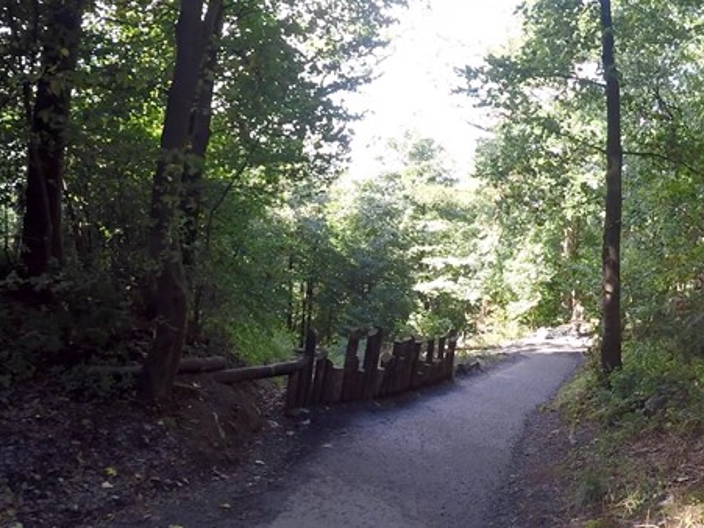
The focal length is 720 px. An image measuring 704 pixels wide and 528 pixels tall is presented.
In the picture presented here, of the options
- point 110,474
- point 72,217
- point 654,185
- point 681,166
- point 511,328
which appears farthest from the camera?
point 511,328

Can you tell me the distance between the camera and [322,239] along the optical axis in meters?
20.3

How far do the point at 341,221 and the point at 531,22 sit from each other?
1250 cm

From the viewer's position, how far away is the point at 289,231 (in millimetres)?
19063

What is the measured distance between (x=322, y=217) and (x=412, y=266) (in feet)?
12.7

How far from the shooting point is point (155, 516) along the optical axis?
234 inches

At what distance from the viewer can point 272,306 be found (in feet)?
41.6

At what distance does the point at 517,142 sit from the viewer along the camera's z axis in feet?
44.4

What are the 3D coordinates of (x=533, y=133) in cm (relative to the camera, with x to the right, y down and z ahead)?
(332, -240, 1341)

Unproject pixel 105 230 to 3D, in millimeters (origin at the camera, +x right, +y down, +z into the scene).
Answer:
(-3074, -418, 8793)

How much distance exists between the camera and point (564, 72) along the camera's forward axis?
13.1 m

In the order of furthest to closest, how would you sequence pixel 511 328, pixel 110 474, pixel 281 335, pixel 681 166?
pixel 511 328, pixel 281 335, pixel 681 166, pixel 110 474

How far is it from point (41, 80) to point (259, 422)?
492cm

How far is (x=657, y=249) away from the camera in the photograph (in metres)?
14.7

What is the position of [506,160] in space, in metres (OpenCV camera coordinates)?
(2.93, -1.97, 13.83)

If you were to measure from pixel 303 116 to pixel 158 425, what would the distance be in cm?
479

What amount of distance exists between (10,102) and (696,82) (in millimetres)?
14611

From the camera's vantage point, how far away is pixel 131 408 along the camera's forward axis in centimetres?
738

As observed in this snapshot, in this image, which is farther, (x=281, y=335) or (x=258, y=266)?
(x=281, y=335)

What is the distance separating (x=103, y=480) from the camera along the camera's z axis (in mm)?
6193

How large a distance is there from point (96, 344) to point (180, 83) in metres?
3.03

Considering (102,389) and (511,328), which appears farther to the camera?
(511,328)

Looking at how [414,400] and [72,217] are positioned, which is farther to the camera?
[414,400]
